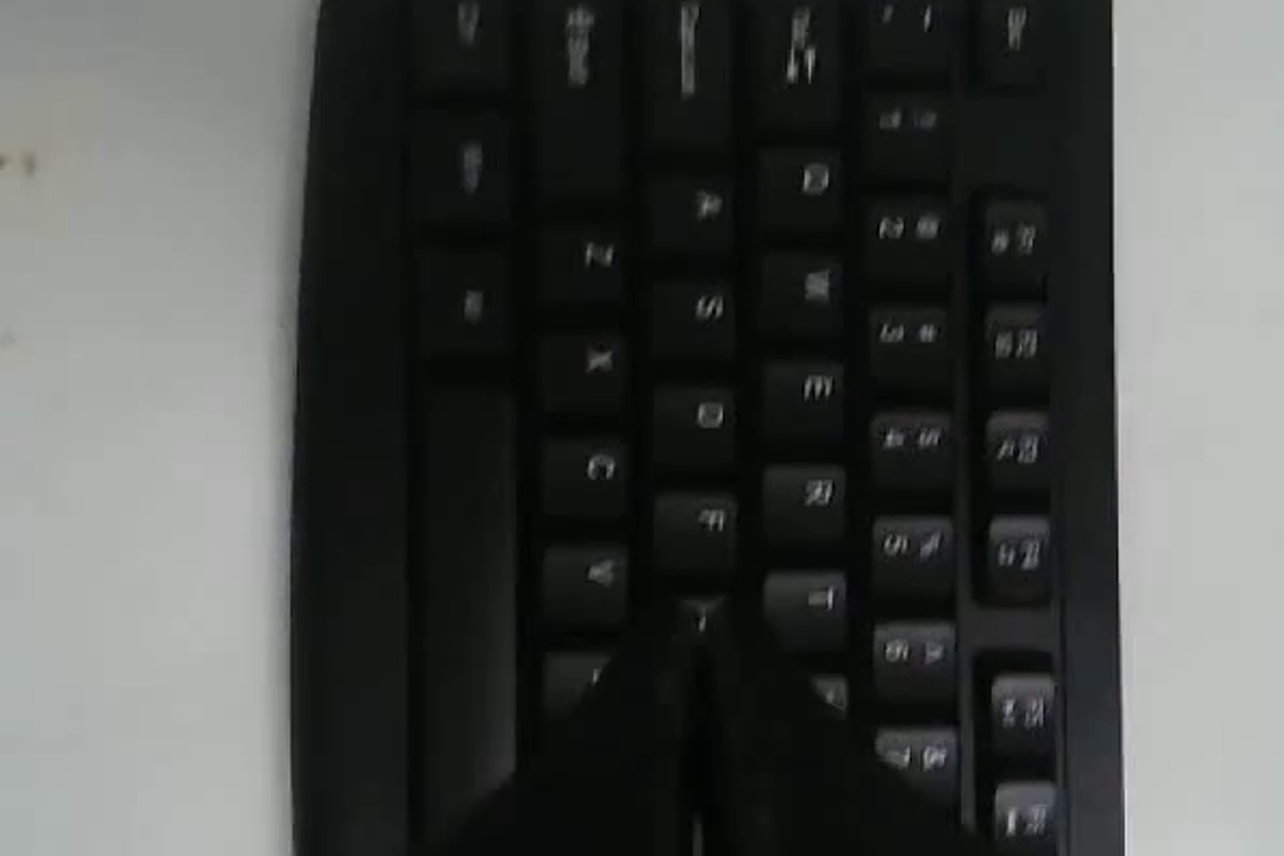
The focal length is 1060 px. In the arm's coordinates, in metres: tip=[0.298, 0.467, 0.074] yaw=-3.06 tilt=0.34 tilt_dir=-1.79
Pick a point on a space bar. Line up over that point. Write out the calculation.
Space bar: at (465, 678)
Going straight down, the gripper lands at: (651, 619)
Error right in the image ~ -0.032 m
Error up in the image ~ -0.010 m
Image right, in the arm's axes = (cos(yaw), sin(yaw)) = (cos(-3.06), sin(-3.06)) = (-0.997, -0.082)
Image up, in the arm's axes = (-sin(yaw), cos(yaw)) = (0.082, -0.997)
Move = error right * image right + error up * image up = -0.032 * (-0.997, -0.082) + (-0.010) * (0.082, -0.997) = (0.031, 0.013) m
New position = tip + move = (0.298, 0.467) + (0.031, 0.013) = (0.329, 0.480) m
Distance to move = sqrt(0.031**2 + 0.013**2) = 0.034 m
Lined up to begin with (within 0.02 m)? 0.034 >= 0.02, so no
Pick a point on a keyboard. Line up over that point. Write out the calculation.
Keyboard: at (710, 265)
Going straight down, the gripper lands at: (651, 619)
Error right in the image ~ 0.009 m
Error up in the image ~ 0.061 m
Image right, in the arm's axes = (cos(yaw), sin(yaw)) = (cos(-3.06), sin(-3.06)) = (-0.997, -0.082)
Image up, in the arm's axes = (-sin(yaw), cos(yaw)) = (0.082, -0.997)
Move = error right * image right + error up * image up = 0.009 * (-0.997, -0.082) + 0.061 * (0.082, -0.997) = (-0.004, -0.062) m
New position = tip + move = (0.298, 0.467) + (-0.004, -0.062) = (0.294, 0.405) m
Distance to move = sqrt((-0.004)**2 + (-0.062)**2) = 0.062 m
Lined up to begin with (within 0.02 m)? 0.062 >= 0.02, so no
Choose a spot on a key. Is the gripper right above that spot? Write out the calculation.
Key: at (461, 151)
Going straight down, the gripper lands at: (651, 619)
Error right in the image ~ -0.034 m
Error up in the image ~ 0.079 m
Image right, in the arm's axes = (cos(yaw), sin(yaw)) = (cos(-3.06), sin(-3.06)) = (-0.997, -0.082)
Image up, in the arm's axes = (-sin(yaw), cos(yaw)) = (0.082, -0.997)
Move = error right * image right + error up * image up = -0.034 * (-0.997, -0.082) + 0.079 * (0.082, -0.997) = (0.040, -0.076) m
New position = tip + move = (0.298, 0.467) + (0.040, -0.076) = (0.338, 0.391) m
Distance to move = sqrt(0.040**2 + (-0.076)**2) = 0.086 m
Lined up (within 0.02 m)? 0.086 >= 0.02, so no
